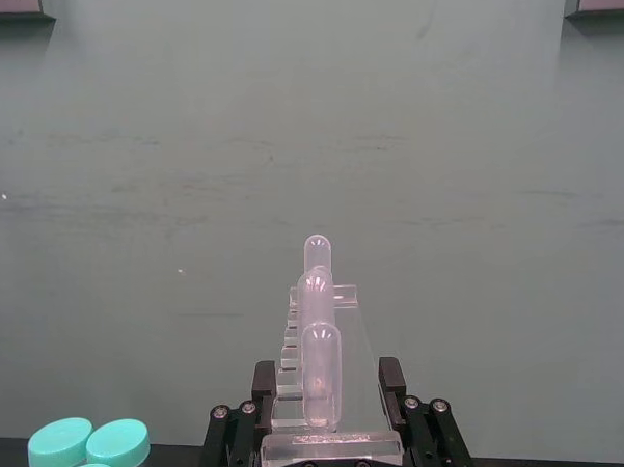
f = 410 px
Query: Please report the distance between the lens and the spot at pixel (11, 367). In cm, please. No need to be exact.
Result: Around 81cm.
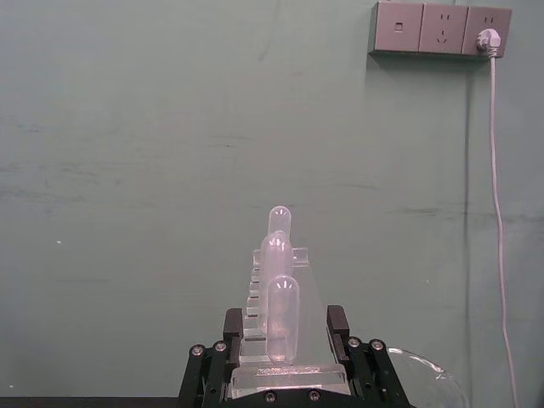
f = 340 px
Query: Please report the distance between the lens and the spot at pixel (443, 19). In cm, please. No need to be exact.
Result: Around 61cm.
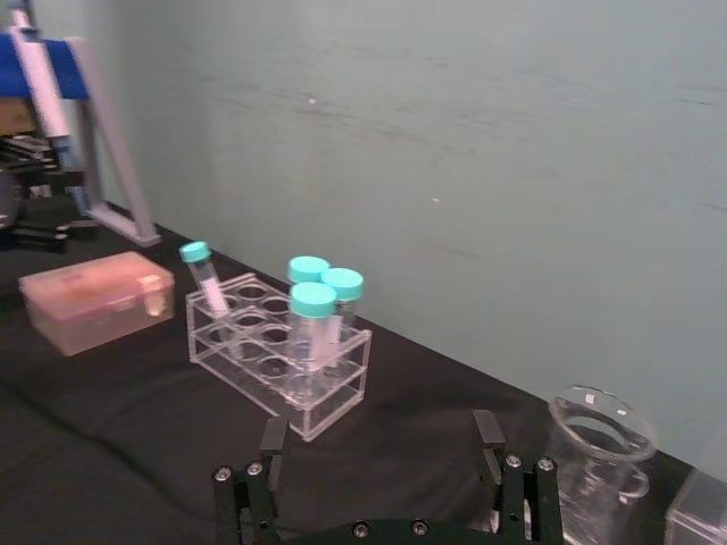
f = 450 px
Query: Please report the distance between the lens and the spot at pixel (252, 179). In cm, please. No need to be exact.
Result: Around 111cm.
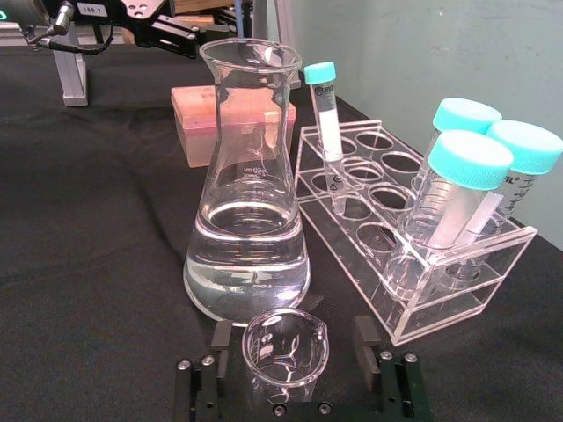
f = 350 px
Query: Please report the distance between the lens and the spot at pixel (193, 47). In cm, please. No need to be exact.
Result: Around 27cm.
